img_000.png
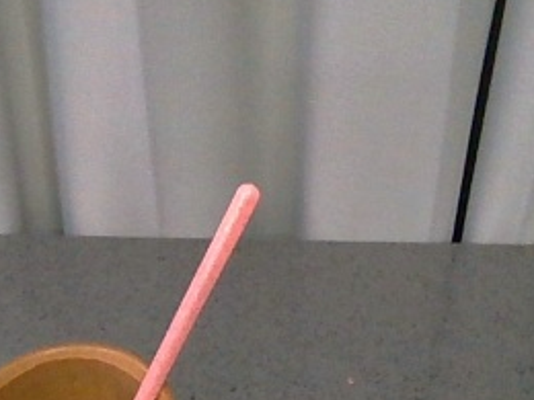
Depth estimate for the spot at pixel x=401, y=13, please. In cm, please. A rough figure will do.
57 cm
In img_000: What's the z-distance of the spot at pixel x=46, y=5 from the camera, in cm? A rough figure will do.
57 cm
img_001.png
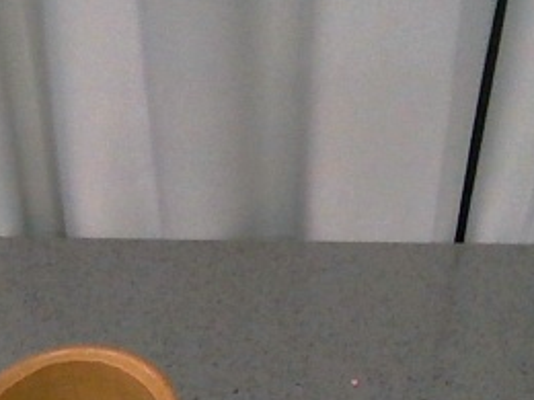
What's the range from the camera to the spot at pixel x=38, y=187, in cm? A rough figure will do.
67 cm
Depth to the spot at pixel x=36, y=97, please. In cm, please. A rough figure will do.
63 cm
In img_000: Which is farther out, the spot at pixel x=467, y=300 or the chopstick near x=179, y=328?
The spot at pixel x=467, y=300
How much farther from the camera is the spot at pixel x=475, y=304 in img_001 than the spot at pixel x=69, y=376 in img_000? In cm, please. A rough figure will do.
26 cm
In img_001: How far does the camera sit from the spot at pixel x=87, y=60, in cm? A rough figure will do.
58 cm
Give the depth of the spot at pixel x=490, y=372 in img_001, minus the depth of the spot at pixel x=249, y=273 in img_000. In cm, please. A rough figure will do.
-9 cm
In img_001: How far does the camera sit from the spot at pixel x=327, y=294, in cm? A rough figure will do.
60 cm
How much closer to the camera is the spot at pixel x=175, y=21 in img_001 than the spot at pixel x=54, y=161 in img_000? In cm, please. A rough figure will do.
10 cm
